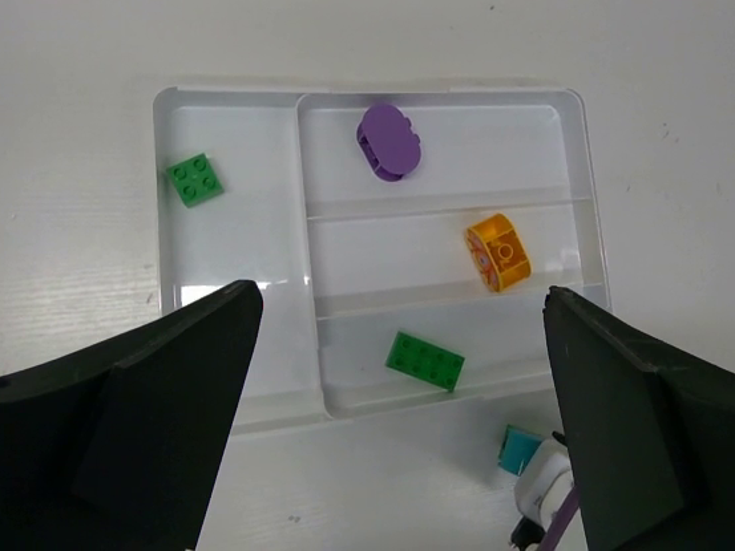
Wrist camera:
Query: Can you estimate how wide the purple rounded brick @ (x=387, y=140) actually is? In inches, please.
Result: about 1.7 inches
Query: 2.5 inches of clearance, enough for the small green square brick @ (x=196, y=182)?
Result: yes
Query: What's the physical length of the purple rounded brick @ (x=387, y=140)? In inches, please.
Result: about 2.5 inches
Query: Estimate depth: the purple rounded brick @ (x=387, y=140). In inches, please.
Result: about 17.3 inches
